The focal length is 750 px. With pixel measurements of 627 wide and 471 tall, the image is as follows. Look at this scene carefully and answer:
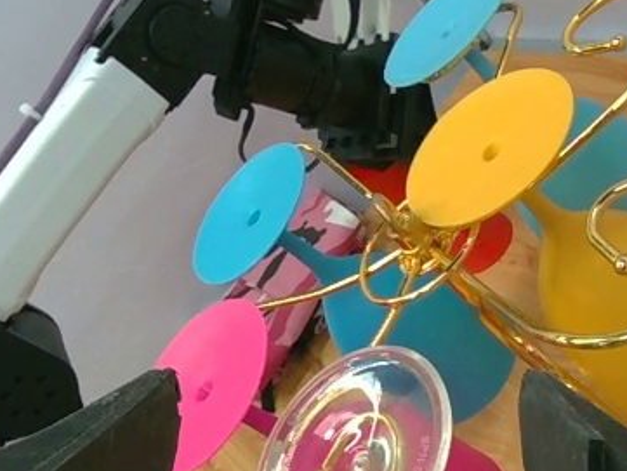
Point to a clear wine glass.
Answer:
(353,466)

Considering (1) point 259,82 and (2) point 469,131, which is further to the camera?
(1) point 259,82

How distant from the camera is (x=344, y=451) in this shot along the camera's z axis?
21.6 centimetres

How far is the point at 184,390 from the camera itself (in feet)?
0.97

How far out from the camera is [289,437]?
8.97 inches

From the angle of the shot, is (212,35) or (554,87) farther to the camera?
(212,35)

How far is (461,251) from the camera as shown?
26.4 cm

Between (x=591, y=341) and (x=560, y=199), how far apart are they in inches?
3.67

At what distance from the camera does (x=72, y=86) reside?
1.626 feet

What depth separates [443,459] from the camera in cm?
18.1

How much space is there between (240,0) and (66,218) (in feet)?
0.60

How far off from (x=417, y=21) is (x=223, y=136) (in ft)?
1.80

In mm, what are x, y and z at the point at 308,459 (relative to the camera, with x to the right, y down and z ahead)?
(-1, 67, 221)

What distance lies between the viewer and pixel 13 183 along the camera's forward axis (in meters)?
0.49

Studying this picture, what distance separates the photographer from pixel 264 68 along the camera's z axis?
1.737 ft

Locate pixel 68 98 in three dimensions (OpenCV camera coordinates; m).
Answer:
(-0.153, -0.086, 0.493)

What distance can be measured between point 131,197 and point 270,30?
0.40 metres

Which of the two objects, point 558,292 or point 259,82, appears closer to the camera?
point 558,292
